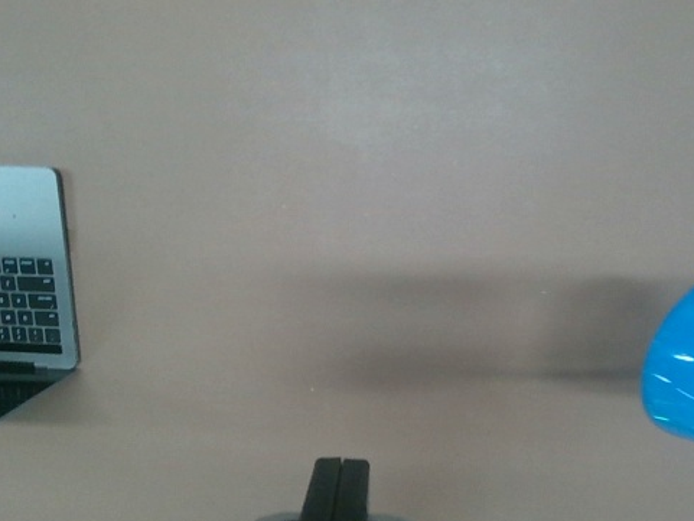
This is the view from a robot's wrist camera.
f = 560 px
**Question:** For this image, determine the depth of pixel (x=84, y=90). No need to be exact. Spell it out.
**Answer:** five hundred sixty-four millimetres

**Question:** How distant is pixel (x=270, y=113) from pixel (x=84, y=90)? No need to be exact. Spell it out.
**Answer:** one hundred eighty-five millimetres

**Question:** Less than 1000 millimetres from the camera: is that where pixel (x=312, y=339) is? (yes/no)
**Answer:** yes

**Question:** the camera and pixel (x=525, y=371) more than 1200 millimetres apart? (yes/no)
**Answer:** no

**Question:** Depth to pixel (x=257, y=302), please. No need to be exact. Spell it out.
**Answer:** five hundred seventy-six millimetres

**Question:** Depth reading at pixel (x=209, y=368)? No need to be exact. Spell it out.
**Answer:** five hundred ninety-four millimetres

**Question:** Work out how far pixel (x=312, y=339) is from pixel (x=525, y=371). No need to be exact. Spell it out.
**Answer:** two hundred twenty millimetres

